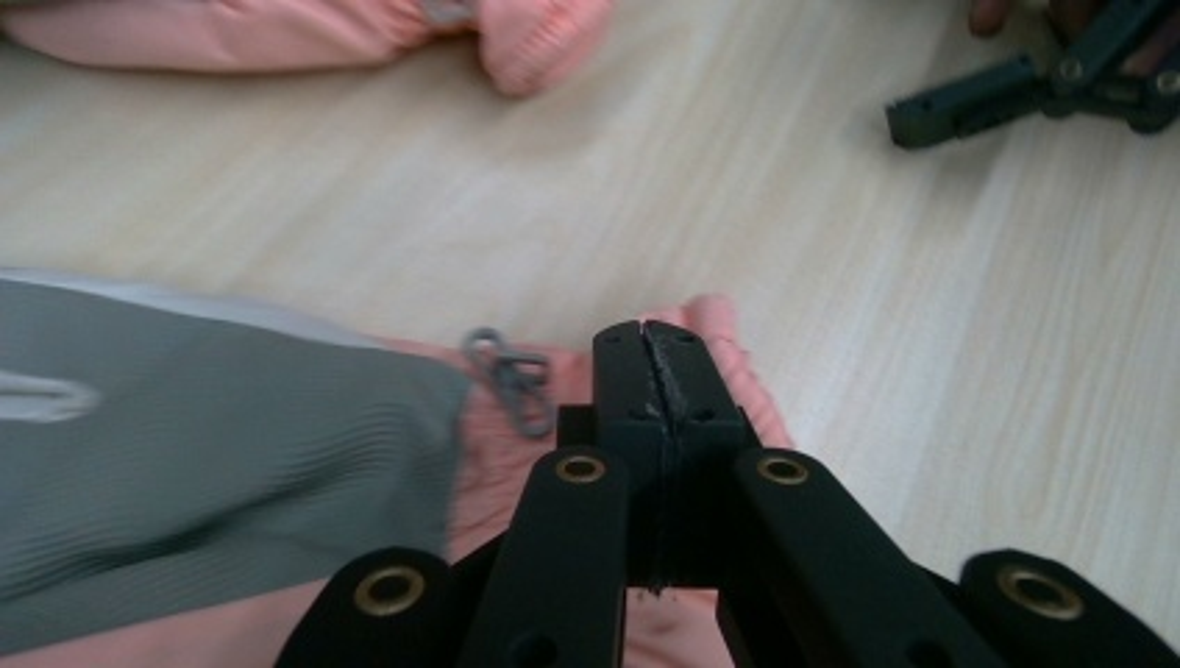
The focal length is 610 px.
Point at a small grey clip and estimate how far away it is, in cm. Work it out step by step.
Location: (513, 368)
Opposite edges: (496, 391), (545, 358)
Size in pixels = √((545 - 496)² + (391 - 358)²) = 59 px
True size ≈ 1.5 cm
Depth = focal length × true size / size in pixels = 610 × 1.5 / 59 = 15.5 cm
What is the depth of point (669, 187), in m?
0.189
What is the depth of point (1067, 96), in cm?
17.5
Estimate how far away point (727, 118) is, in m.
0.203
